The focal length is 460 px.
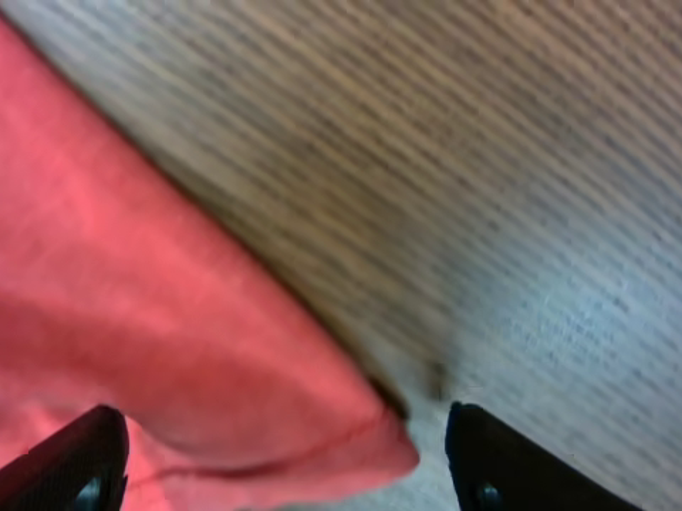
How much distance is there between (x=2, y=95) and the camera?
7.7 cm

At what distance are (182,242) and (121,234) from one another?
12 mm

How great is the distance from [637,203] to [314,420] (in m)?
0.079

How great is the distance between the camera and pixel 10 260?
0.087 meters

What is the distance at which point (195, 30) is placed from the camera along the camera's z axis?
7.6 centimetres

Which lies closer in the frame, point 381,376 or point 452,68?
point 452,68

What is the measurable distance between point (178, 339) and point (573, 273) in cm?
8.2

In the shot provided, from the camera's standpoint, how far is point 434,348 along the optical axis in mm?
101

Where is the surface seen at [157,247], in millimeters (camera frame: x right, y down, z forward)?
(-37, -2, 89)

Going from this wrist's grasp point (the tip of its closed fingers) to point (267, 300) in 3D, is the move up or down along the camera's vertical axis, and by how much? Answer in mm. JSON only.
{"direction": "up", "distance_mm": 25}

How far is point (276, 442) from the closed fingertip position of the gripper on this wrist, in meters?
0.016

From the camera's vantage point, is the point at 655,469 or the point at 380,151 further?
the point at 655,469

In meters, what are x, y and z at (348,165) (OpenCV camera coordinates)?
(0.001, -0.017, 0.086)

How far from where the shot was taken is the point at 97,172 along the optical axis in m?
0.083

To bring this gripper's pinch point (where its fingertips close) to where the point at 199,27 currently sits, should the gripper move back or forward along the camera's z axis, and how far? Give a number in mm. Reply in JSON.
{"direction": "back", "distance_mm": 18}

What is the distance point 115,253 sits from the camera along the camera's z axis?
0.290ft

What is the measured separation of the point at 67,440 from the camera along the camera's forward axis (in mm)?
68

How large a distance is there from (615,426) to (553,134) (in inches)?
2.75

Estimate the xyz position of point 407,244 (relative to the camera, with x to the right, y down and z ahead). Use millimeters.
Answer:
(13, -2, 92)

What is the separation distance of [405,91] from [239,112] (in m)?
0.030

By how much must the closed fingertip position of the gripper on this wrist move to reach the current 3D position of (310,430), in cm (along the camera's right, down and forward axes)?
(0.2, 0.6, 1.1)

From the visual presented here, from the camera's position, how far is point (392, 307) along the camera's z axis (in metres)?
0.097

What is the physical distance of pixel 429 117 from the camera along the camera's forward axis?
84 mm

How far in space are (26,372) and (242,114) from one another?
0.073 m

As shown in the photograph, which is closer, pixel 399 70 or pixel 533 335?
pixel 399 70
